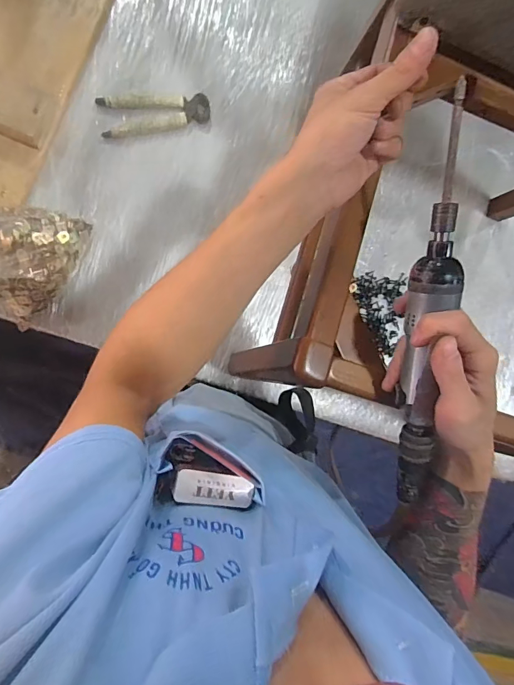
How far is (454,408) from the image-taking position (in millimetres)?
303

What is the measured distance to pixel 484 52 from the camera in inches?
15.38

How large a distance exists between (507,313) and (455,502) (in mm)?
653

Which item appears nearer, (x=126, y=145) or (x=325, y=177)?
(x=325, y=177)

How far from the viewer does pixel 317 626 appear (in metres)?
0.227

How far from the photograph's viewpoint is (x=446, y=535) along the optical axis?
382 millimetres

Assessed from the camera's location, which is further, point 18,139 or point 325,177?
point 18,139

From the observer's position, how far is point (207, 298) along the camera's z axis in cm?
32.9

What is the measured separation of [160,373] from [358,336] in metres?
0.178

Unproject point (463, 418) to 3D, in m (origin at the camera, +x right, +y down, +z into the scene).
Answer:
(0.152, 0.056, 0.302)

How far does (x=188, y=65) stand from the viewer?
30.13 inches

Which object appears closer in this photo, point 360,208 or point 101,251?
point 360,208

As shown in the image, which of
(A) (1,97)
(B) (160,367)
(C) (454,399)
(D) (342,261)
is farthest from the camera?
(A) (1,97)

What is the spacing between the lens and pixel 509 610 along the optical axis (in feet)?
5.751

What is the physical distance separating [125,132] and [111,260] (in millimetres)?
230

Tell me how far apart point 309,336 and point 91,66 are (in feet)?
2.306

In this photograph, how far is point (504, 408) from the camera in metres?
0.870

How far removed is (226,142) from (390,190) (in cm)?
33.2

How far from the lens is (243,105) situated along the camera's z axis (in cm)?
78.1

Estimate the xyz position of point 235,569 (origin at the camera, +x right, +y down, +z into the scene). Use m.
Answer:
(-0.012, 0.125, 0.226)

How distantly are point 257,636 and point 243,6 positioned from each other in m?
0.979

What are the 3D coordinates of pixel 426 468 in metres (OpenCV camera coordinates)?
(0.159, 0.119, 0.384)

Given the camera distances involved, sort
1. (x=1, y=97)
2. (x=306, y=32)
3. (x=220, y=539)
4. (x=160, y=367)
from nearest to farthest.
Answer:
1. (x=220, y=539)
2. (x=160, y=367)
3. (x=1, y=97)
4. (x=306, y=32)
